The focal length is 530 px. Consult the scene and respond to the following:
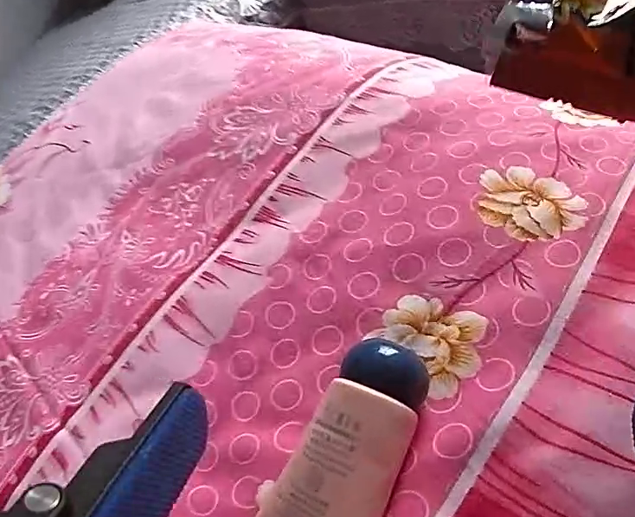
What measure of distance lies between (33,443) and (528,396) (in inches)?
10.05

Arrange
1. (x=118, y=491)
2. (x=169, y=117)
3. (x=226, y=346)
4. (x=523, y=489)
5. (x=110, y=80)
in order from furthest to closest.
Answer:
(x=110, y=80) → (x=169, y=117) → (x=226, y=346) → (x=523, y=489) → (x=118, y=491)

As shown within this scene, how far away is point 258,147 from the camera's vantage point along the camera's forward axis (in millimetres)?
342

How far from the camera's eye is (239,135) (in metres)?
0.360

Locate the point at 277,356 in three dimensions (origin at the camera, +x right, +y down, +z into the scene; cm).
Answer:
(-1.9, 4.4, 23.7)

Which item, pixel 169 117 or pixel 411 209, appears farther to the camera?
pixel 169 117

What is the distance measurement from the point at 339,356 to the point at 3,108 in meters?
1.306

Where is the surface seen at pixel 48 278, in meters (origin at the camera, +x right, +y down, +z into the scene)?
(-0.191, 0.015, 0.341)

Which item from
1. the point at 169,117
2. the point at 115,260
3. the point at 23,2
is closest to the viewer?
the point at 115,260

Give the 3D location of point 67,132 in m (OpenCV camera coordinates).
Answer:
(-0.259, -0.121, 0.487)

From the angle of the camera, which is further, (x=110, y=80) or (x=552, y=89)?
(x=110, y=80)

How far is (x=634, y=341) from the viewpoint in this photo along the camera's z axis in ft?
0.552

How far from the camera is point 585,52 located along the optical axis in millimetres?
121

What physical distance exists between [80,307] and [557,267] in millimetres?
273

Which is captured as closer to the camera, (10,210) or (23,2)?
(10,210)

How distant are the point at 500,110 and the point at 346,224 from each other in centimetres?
11.0

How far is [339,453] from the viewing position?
0.172 m

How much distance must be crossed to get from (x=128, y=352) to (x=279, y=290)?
0.093 meters

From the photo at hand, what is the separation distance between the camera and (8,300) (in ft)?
1.142

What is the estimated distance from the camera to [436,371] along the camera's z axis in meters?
0.200

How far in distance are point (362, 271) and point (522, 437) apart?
0.107 meters

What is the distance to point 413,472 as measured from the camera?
0.177 metres

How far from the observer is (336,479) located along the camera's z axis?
0.554ft
